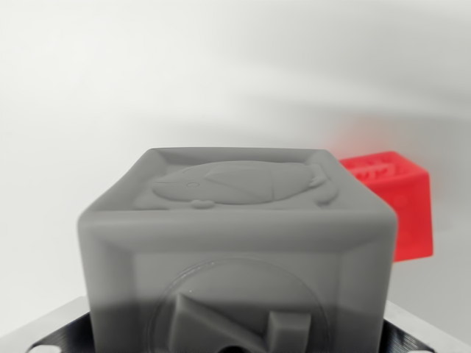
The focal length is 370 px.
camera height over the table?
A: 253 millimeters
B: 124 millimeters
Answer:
A
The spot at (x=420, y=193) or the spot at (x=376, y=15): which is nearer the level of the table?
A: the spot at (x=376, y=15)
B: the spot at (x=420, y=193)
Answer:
A
